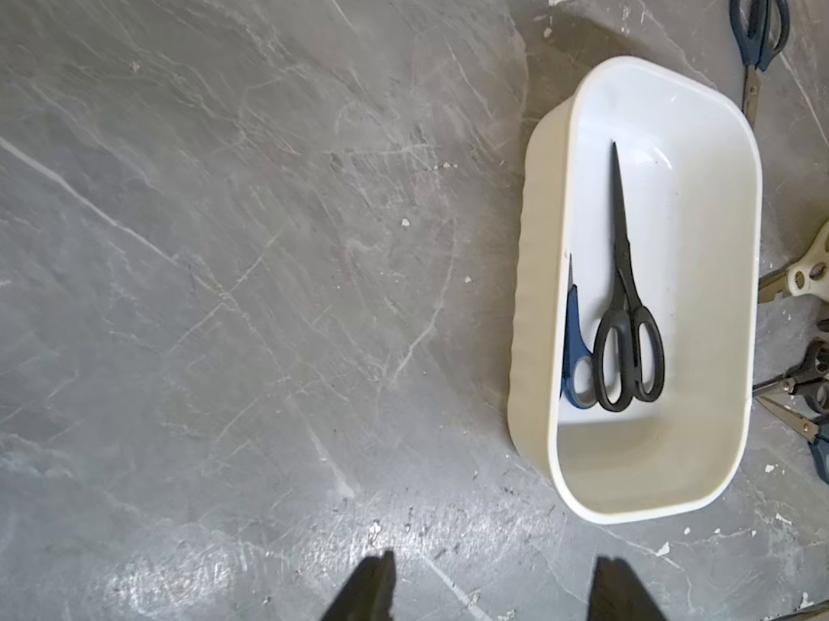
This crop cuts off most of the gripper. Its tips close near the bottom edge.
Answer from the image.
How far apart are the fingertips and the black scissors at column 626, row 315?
About 28.0 cm.
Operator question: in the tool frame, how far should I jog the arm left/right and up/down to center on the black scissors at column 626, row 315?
Right 9.8 cm, then down 8.3 cm.
